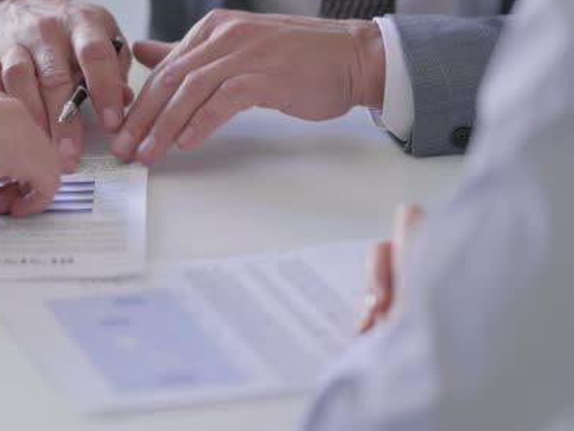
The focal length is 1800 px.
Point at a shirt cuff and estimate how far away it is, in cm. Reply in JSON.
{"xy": [395, 86], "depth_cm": 161.6}
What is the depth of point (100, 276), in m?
1.325
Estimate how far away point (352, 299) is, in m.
1.289
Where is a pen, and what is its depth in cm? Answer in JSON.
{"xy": [81, 92], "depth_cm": 164.4}
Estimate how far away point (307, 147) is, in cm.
161.3
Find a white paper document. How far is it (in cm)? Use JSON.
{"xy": [192, 327], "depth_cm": 124.7}
